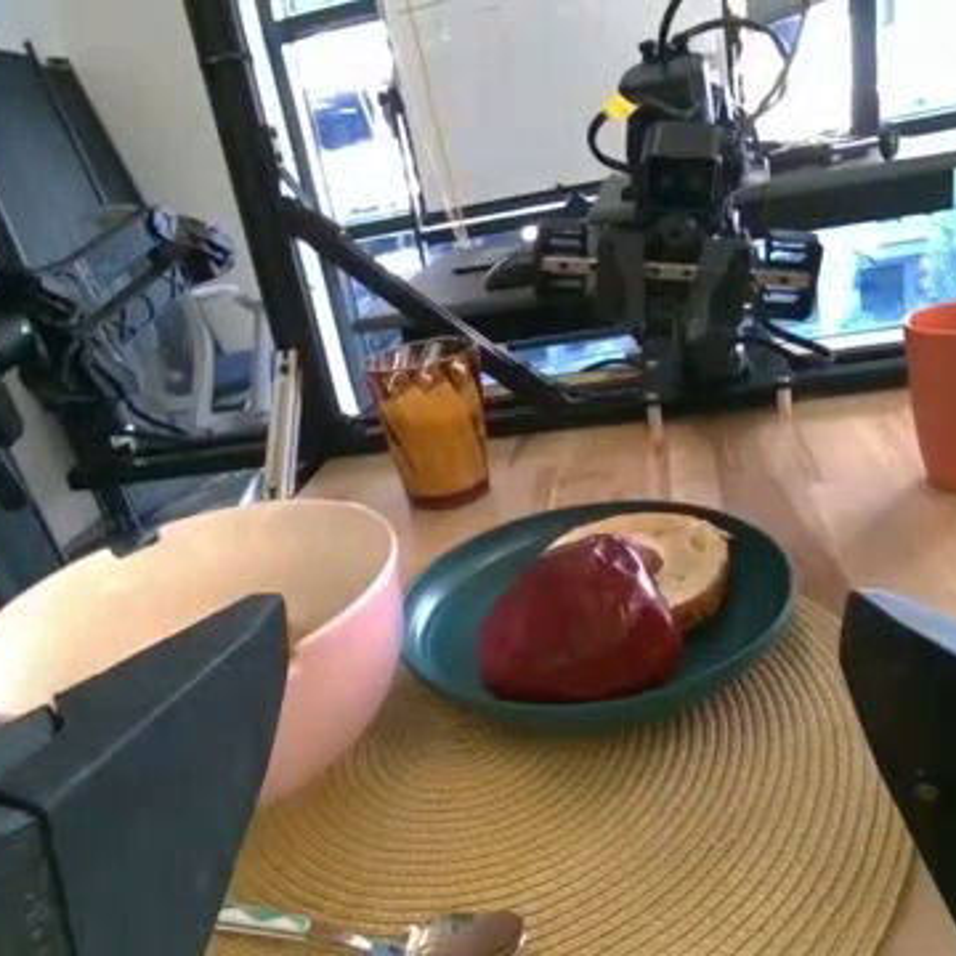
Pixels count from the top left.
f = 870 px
what's the forward distance to the small metal spoon from the fingertips along the approach axis
A rough figure will do.

~13cm

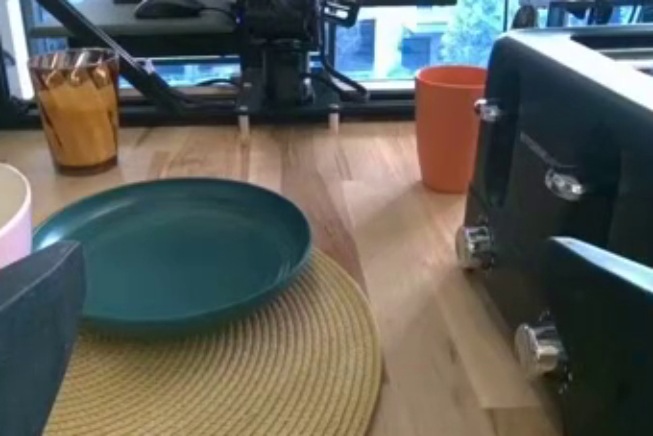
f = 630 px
what's the forward distance to the placemat at 219,415 from the fingertips along the approach axis
A rough figure will do.

~16cm

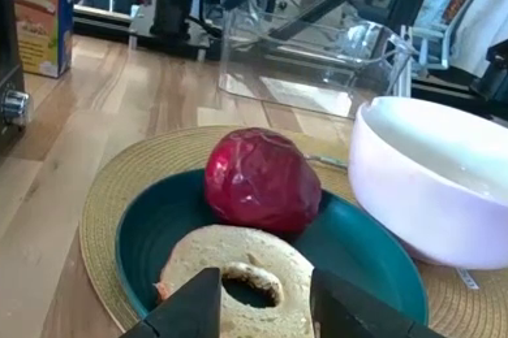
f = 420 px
what's the forward distance to the plate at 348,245 from the fingertips along the approach axis
A rough figure will do.

~20cm

